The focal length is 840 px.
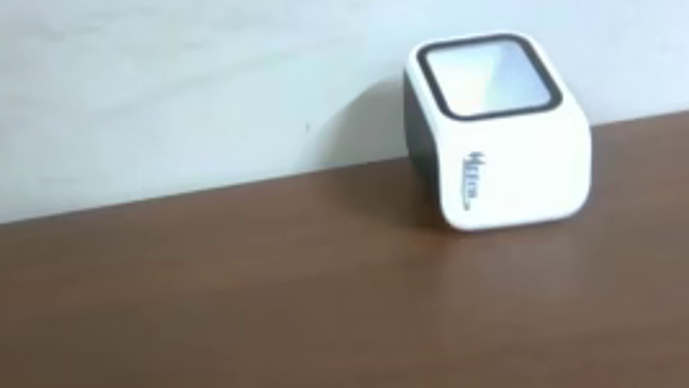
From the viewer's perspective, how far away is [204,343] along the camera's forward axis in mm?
443

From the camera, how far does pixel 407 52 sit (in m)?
0.642

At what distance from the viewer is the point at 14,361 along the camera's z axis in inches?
16.97

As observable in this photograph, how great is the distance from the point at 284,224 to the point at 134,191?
5.08 inches

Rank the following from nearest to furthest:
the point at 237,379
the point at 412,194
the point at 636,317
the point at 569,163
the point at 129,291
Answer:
the point at 237,379
the point at 636,317
the point at 129,291
the point at 569,163
the point at 412,194

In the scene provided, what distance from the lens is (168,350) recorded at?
17.26 inches

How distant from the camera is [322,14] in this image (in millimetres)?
615

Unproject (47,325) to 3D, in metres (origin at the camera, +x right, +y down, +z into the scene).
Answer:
(-0.173, 0.076, 0.464)

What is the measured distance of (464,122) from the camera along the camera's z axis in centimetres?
54.5

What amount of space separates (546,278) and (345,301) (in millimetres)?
112

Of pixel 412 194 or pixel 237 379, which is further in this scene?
pixel 412 194

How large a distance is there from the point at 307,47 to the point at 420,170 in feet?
0.391

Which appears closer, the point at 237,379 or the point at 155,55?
the point at 237,379

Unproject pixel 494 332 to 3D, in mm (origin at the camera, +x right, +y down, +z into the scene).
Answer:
(75, 72, 447)

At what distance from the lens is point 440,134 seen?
54.0cm

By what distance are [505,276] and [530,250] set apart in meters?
0.033

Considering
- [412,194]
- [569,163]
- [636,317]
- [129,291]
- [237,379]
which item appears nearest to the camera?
[237,379]

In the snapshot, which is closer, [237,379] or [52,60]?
[237,379]

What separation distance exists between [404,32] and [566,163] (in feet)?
0.527

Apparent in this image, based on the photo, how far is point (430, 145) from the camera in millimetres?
556

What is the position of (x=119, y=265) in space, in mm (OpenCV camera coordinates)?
(-146, 46, 529)

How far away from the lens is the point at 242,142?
0.632 metres

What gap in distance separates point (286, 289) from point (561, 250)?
0.162 metres
